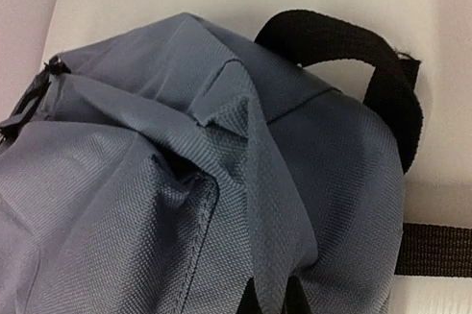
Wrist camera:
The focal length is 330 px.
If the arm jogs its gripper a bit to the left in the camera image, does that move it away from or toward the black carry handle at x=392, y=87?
away from

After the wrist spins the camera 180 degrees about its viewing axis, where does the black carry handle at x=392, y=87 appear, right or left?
left

